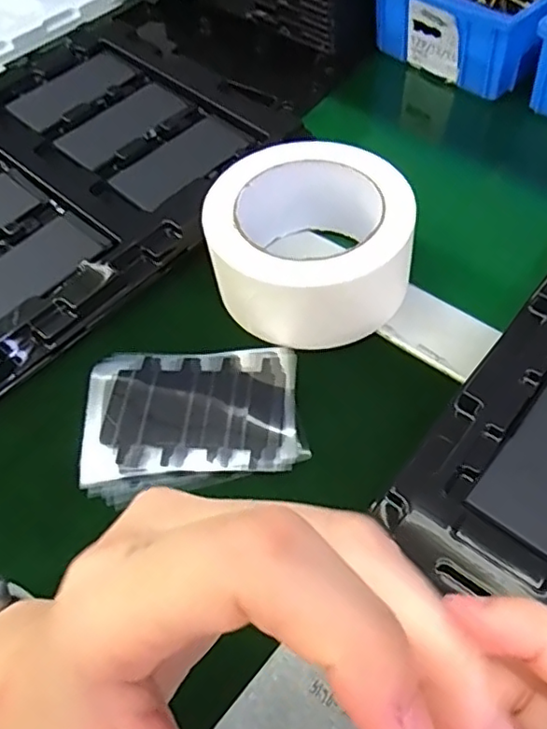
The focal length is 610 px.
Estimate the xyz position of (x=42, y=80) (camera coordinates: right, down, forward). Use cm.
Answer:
(-17.2, -21.3, 49.7)

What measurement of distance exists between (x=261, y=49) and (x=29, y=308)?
13.09 inches

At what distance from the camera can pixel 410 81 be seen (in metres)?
0.533

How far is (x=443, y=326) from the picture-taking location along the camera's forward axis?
348 mm

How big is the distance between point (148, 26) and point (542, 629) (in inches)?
24.82

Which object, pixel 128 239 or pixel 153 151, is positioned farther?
pixel 153 151

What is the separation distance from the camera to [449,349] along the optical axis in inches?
13.20

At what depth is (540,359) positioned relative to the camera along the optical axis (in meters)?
0.285

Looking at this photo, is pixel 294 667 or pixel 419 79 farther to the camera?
pixel 419 79

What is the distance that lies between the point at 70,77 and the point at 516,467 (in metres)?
0.436

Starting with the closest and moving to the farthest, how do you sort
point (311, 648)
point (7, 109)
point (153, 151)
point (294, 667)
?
point (311, 648) < point (294, 667) < point (153, 151) < point (7, 109)

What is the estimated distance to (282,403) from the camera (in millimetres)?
322

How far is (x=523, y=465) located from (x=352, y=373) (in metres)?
0.110

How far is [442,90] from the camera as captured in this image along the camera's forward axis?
515 mm

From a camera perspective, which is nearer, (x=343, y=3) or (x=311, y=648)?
(x=311, y=648)

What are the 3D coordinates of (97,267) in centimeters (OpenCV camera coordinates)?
(-10.2, -5.6, 37.7)

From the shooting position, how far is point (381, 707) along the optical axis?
86 millimetres

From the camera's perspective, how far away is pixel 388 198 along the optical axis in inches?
13.05

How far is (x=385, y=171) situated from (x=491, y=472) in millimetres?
179

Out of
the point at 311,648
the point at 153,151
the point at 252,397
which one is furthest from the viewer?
the point at 153,151

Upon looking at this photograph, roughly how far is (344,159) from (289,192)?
0.040m

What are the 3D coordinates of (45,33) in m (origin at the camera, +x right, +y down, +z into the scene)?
(-0.200, -0.294, 0.588)

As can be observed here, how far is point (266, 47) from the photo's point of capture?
0.551 meters
